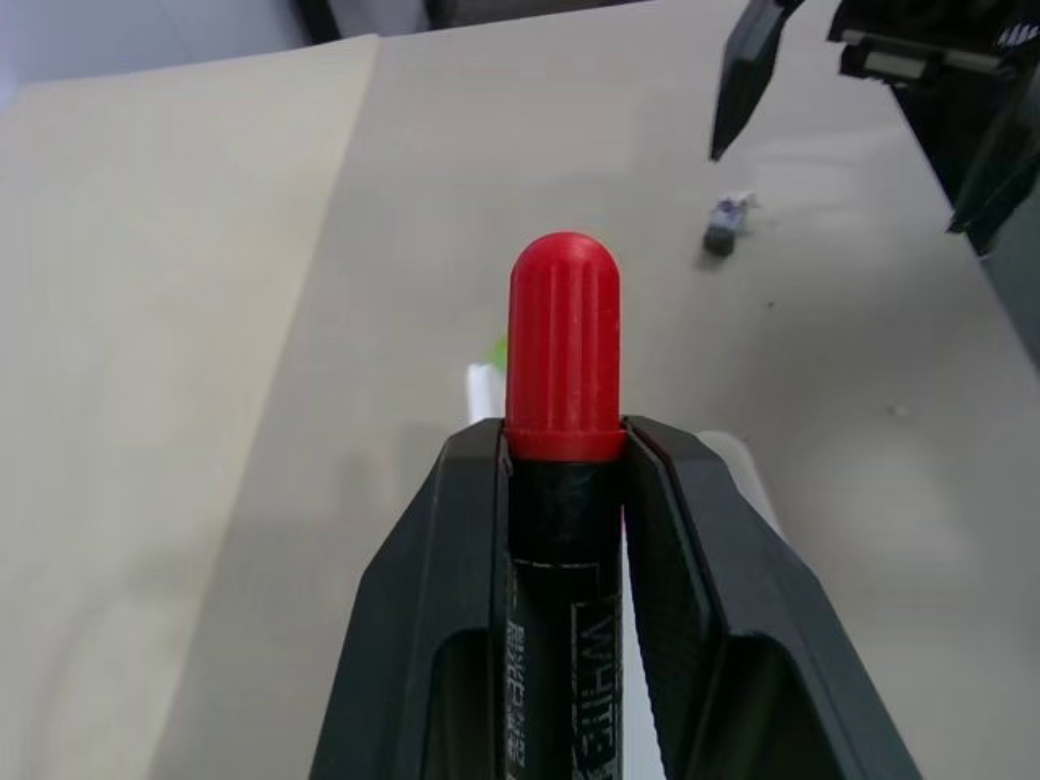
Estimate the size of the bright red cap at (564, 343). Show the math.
Physical span ≈ 3.4 cm
Endpoints: (564, 233), (564, 460)
Span in the image = 460 - 233 = 227 px
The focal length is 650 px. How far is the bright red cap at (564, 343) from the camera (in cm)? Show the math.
Depth = focal length · physical span / span in the image = 650 · 3.4 / 227 = 9.7 cm
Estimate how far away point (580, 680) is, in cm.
9.0
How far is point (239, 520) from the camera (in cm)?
35.1
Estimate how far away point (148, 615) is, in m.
0.326
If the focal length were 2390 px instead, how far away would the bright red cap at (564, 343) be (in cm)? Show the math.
Depth = focal length · physical span / span in the image = 2390 · 3.4 / 227 = 35.8 cm
